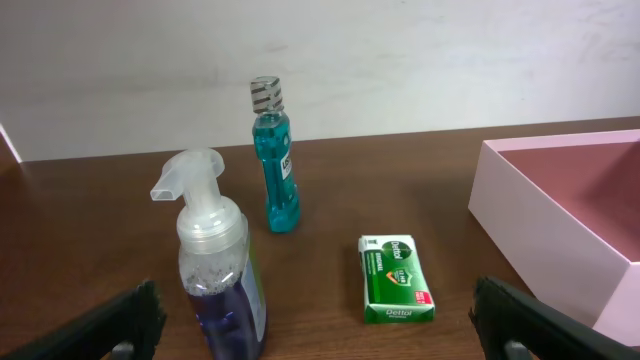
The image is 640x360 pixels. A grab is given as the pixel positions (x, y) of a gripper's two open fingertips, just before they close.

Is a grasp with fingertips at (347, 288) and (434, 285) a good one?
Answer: Yes

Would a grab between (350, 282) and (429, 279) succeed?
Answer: Yes

